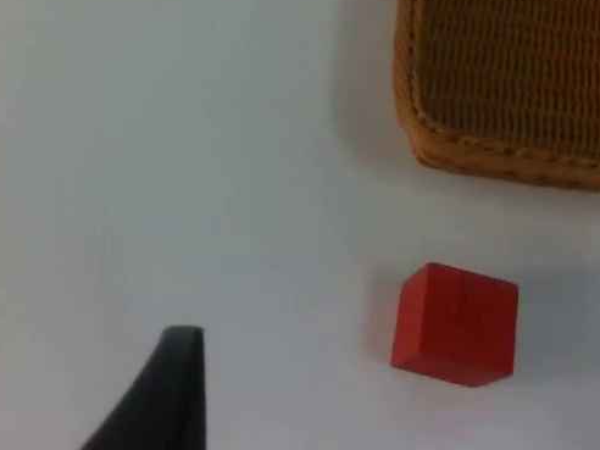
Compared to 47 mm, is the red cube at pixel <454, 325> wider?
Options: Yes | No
Yes
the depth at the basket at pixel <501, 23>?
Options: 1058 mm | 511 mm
511 mm
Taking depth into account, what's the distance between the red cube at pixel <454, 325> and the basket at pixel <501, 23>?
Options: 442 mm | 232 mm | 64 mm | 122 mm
232 mm
